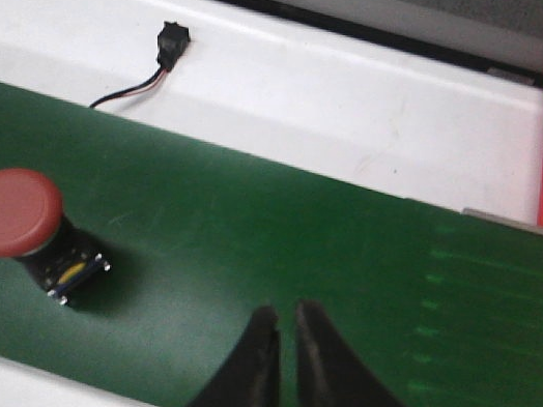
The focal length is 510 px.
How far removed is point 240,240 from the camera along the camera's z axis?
0.280m

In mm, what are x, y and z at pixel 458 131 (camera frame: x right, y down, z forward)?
(146, -57, 392)

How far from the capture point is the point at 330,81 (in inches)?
16.22

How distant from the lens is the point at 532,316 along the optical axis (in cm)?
26.3

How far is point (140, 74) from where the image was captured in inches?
16.23

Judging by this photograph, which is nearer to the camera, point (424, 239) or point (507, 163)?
point (424, 239)

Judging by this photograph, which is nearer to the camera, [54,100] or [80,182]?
[80,182]

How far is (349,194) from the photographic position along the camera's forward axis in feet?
0.956

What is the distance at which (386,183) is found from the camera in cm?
37.3

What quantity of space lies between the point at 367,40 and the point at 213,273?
263 millimetres

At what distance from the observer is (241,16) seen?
441mm

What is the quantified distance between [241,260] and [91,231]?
0.083 m

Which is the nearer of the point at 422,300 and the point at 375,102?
the point at 422,300

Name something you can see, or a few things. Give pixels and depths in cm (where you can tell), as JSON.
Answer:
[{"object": "red button", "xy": [10, 213], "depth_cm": 21.1}, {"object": "wire", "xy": [171, 40]}]

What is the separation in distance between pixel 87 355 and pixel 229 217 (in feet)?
0.325

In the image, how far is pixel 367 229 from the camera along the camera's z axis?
0.283 meters

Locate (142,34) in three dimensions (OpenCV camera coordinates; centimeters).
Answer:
(-10.7, -14.1, 43.1)

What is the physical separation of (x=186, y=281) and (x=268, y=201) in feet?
0.210
